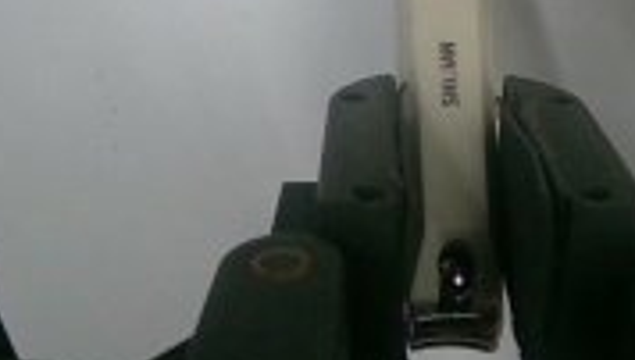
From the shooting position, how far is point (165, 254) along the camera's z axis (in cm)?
16.7

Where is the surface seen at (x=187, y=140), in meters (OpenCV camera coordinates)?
(-0.026, -0.008, 0.163)

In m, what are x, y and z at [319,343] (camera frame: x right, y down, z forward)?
(0.000, 0.013, 0.062)

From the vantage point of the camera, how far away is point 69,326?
17.1cm

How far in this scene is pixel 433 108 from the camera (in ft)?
0.316

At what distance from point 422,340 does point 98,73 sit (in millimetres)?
100

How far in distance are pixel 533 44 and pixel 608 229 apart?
85mm

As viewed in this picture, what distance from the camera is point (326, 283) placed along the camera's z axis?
6.9 centimetres

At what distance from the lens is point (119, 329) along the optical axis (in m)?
0.170

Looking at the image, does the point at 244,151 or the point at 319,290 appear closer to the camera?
the point at 319,290

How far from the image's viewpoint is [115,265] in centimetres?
16.8

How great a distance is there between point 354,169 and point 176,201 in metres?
0.088

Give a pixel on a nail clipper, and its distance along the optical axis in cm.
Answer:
[444, 108], 9.6 cm

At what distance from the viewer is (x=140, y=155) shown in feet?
0.542

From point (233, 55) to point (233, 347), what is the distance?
0.106 m

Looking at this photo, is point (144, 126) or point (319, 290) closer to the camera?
point (319, 290)

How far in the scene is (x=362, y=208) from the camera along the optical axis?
3.02 inches
